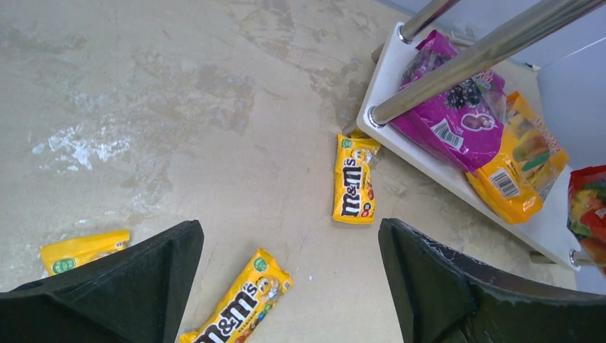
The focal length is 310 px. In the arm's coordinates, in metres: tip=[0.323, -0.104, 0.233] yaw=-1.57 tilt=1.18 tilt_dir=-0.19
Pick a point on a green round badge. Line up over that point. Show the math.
Green round badge: pixel (259, 264)
Spot straight below the gripper: (213, 249)
Gap right in the picture ≈ 0.045 m
Gap up in the picture ≈ -0.015 m
Picture right, in the arm's axes = (cos(yaw), sin(yaw)) = (cos(-1.57), sin(-1.57)) = (0.001, -1.000)
Picture up, in the arm's axes = (-sin(yaw), cos(yaw)) = (1.000, 0.001)
Move = gap right * picture right + gap up * picture up = 0.045 * (0.001, -1.000) + (-0.015) * (1.000, 0.001) = (-0.015, -0.045) m
New position = tip + move = (0.323, -0.104) + (-0.015, -0.045) = (0.308, -0.149) m
Distance to move = sqrt((-0.015)^2 + (-0.045)^2) = 0.047 m
Lined up before the move (within 0.02 m)? 0.047 >= 0.02, so no
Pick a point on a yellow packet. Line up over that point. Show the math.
Yellow packet: pixel (356, 149)
Spot straight below the gripper: (213, 249)
Gap right in the picture ≈ 0.169 m
Gap up in the picture ≈ 0.136 m
Picture right, in the arm's axes = (cos(yaw), sin(yaw)) = (cos(-1.57), sin(-1.57)) = (0.001, -1.000)
Picture up, in the arm's axes = (-sin(yaw), cos(yaw)) = (1.000, 0.001)
Move = gap right * picture right + gap up * picture up = 0.169 * (0.001, -1.000) + 0.136 * (1.000, 0.001) = (0.136, -0.169) m
New position = tip + move = (0.323, -0.104) + (0.136, -0.169) = (0.459, -0.273) m
Distance to move = sqrt(0.136^2 + (-0.169)^2) = 0.217 m
Lined up before the move (within 0.02 m)? 0.217 >= 0.02, so no
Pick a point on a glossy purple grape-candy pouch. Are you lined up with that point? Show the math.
Glossy purple grape-candy pouch: pixel (453, 125)
Spot straight below the gripper: (213, 249)
Gap right in the picture ≈ 0.258 m
Gap up in the picture ≈ 0.155 m
Picture right, in the arm's axes = (cos(yaw), sin(yaw)) = (cos(-1.57), sin(-1.57)) = (0.001, -1.000)
Picture up, in the arm's axes = (-sin(yaw), cos(yaw)) = (1.000, 0.001)
Move = gap right * picture right + gap up * picture up = 0.258 * (0.001, -1.000) + 0.155 * (1.000, 0.001) = (0.155, -0.258) m
New position = tip + move = (0.323, -0.104) + (0.155, -0.258) = (0.478, -0.362) m
Distance to move = sqrt(0.155^2 + (-0.258)^2) = 0.301 m
Lined up (within 0.02 m)? 0.301 >= 0.02, so no
